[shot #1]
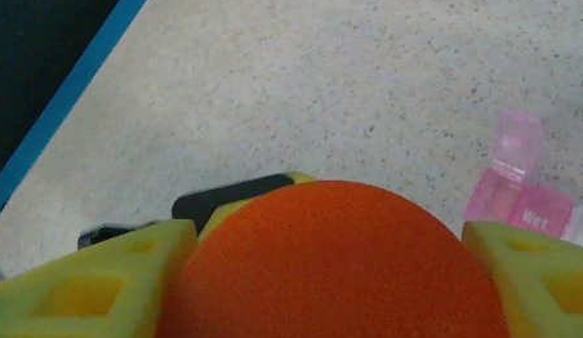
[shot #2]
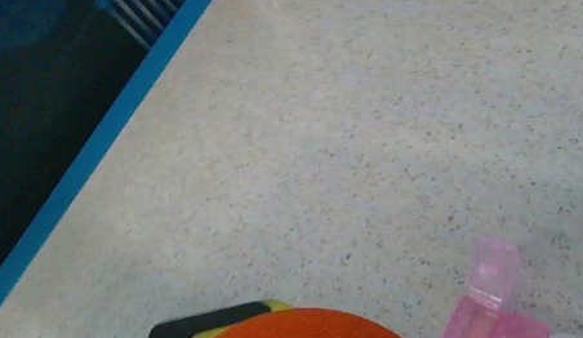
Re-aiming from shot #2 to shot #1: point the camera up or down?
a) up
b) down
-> b
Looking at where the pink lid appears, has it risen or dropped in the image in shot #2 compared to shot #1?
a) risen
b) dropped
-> b
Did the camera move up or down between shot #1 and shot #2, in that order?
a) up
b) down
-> a
